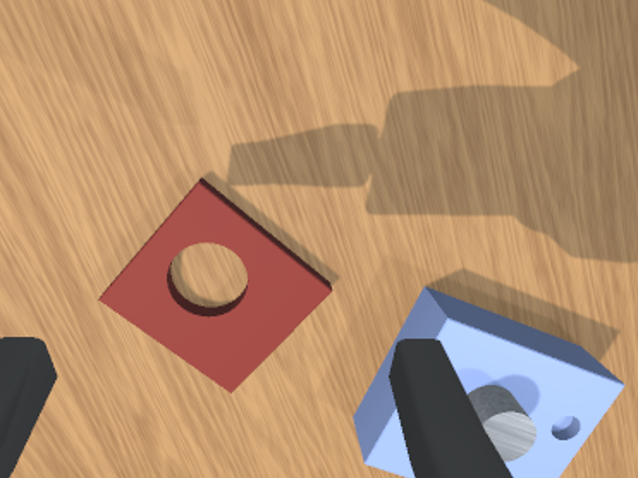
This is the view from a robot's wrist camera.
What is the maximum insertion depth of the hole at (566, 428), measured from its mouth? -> 0.5 cm
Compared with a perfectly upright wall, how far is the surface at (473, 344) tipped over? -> 90°
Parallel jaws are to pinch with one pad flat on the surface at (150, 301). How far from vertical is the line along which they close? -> 0°
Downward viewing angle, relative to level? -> 69°
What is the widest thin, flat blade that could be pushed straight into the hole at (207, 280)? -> 3.1 cm
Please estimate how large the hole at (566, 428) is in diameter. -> 1.2 cm
